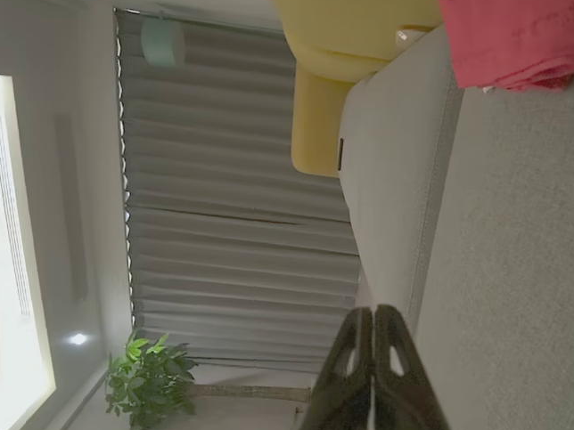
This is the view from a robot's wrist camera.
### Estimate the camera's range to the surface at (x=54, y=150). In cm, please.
Seen from the camera, the surface at (x=54, y=150) lies at a depth of 363.4 centimetres.

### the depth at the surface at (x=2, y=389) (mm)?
The range from the camera to the surface at (x=2, y=389) is 2949 millimetres.

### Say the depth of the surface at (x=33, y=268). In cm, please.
From the viewpoint of this photo, the surface at (x=33, y=268) is 322.4 centimetres away.

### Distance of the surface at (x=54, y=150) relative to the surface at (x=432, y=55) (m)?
The distance separating the surface at (x=432, y=55) and the surface at (x=54, y=150) is roughly 3.529 metres.

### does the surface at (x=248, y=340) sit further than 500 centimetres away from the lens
nope

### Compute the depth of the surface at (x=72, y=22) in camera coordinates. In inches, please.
Along the camera's viewing axis, the surface at (x=72, y=22) is 149.9 inches out.

